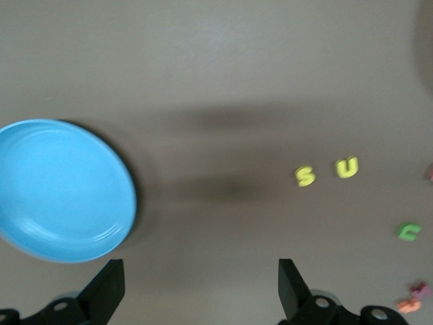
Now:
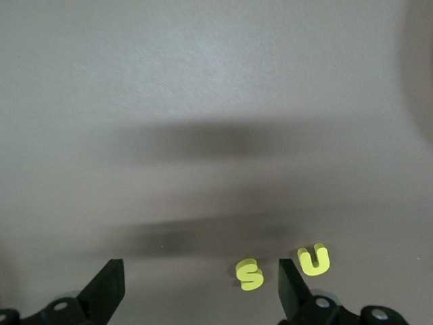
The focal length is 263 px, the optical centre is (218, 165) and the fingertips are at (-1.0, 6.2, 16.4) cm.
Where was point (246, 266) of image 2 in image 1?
[303, 169]
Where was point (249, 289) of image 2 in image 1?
[304, 185]
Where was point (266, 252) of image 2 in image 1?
[316, 162]
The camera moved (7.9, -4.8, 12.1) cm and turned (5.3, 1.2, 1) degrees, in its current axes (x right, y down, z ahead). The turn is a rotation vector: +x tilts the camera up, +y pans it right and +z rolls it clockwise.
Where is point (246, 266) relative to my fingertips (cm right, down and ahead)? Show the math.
In image 1: (303, 169)
Lens distortion: small
With the camera's turn undone = (303, 169) rotated by (-5.3, -1.2, -1) degrees = (298, 192)
Parallax in y = 192 − 266 = -74 px
Pixels from centre = 192 − 165 = 27 px
Depth = (focal length × move down − pixels from centre × move ahead) ÷ parallax = (263 × (-4.8) − 27 × 12.1) ÷ (-74) = (-1262.4 − 326.7) ÷ (-74) = -1589.1 ÷ (-74) = 21.5 cm
Right of the camera = (x − centre x) × depth ÷ focal length = (246 − 218) × 21.5 ÷ 263 = 2.3 cm
Down from the camera = (y − centre y) × depth ÷ focal length = (266 − 165) × 21.5 ÷ 263 = 8.3 cm
Offset = (right, down, depth) − fingertips = (2.3, 8.3, 21.5) − (-1.0, 6.2, 16.4) = (3.3, 2.1, 5.1) cm
If I closed now, would that point be between the fingertips? no
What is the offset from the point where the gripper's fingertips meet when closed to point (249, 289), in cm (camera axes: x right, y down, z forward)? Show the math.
In image 1: (304, 185)
Lens distortion: small
With the camera's turn undone = (304, 185) rotated by (-5.3, -1.2, -1) degrees = (299, 208)
Parallax in y = 208 − 289 = -81 px
Pixels from centre = 208 − 165 = 43 px
Depth = (focal length × move down − pixels from centre × move ahead) ÷ parallax = (263 × (-4.8) − 43 × 12.1) ÷ (-81) = (-1262.4 − 520.3) ÷ (-81) = -1782.7 ÷ (-81) = 22.0 cm
Right of the camera = (x − centre x) × depth ÷ focal length = (249 − 218) × 22.0 ÷ 263 = 2.6 cm
Down from the camera = (y − centre y) × depth ÷ focal length = (289 − 165) × 22.0 ÷ 263 = 10.4 cm
Offset = (right, down, depth) − fingertips = (2.6, 10.4, 22.0) − (-1.0, 6.2, 16.4) = (3.6, 4.2, 5.6) cm
If I closed now, would that point be between the fingertips? no
